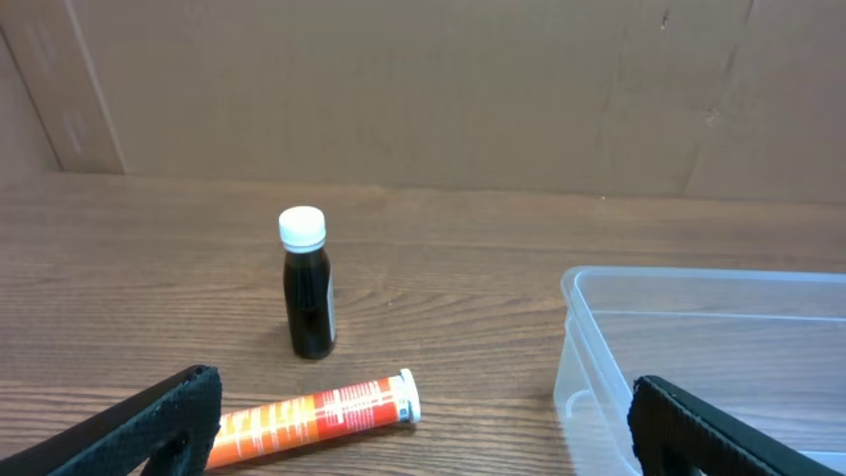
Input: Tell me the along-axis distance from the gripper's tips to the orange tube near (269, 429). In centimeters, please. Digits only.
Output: 10.2
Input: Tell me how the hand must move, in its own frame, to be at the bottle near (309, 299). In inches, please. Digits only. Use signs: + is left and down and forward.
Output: 3.1, 3.8, 7.0
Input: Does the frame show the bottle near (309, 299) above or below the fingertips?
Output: Above.
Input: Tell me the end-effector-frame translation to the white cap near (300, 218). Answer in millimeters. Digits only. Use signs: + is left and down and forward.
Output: 82, 40, 191
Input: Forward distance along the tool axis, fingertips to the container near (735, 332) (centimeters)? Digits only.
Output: 16.6
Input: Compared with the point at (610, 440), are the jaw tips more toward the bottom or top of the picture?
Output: Top.
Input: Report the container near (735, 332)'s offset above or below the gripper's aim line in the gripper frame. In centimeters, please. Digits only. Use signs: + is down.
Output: 11.5
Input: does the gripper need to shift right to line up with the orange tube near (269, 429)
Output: Nope.
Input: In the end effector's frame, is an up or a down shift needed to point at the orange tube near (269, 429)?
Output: down
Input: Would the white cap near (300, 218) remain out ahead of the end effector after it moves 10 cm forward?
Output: Yep.
